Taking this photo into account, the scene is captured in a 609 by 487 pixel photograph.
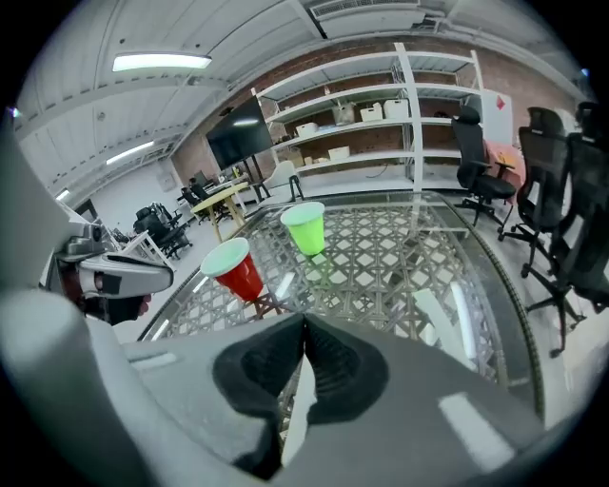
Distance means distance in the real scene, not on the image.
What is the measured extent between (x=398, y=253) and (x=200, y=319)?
14.66 inches

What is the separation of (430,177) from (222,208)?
13.712 feet

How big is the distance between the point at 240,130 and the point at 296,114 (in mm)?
862

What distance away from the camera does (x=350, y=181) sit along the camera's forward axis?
89.32 inches

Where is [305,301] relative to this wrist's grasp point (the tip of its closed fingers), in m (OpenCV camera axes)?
(0.008, 0.031, 0.093)

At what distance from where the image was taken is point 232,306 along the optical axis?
22.3 centimetres

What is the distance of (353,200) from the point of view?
413 millimetres

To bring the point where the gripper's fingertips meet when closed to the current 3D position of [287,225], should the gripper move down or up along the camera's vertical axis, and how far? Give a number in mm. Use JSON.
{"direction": "up", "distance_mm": 81}

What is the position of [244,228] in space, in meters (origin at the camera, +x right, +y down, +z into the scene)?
(-0.212, -0.053, 0.474)

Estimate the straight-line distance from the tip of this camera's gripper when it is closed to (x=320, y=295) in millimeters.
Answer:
103

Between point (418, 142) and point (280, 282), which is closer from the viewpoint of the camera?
point (280, 282)

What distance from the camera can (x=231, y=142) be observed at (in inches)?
68.48

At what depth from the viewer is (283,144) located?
1.838 m

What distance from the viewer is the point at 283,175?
1604 mm

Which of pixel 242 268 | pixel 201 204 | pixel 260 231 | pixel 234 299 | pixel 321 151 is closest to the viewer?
pixel 242 268

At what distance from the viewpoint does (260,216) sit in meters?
0.522

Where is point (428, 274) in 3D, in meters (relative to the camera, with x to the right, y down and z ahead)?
(0.180, 0.044, 0.169)

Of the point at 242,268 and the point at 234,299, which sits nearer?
the point at 242,268

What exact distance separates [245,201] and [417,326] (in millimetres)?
4135

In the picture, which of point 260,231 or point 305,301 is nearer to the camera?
point 305,301

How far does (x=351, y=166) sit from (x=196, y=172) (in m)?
4.533

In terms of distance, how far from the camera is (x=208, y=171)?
3.433 m

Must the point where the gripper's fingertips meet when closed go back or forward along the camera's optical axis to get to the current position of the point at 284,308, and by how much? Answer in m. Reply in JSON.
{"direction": "forward", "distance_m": 0.092}

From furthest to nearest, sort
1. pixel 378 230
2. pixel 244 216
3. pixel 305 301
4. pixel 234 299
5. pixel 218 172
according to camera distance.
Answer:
1. pixel 218 172
2. pixel 244 216
3. pixel 378 230
4. pixel 234 299
5. pixel 305 301

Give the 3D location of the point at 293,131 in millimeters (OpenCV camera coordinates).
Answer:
(-208, -2005, 2175)

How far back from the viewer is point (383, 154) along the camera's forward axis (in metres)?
1.539

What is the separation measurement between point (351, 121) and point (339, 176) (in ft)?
3.611
